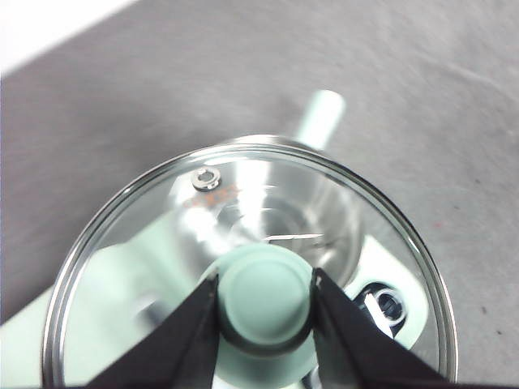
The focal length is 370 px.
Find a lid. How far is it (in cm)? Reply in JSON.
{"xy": [255, 194], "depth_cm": 18.8}
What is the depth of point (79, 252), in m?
0.152
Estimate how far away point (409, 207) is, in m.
0.464
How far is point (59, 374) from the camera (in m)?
0.136
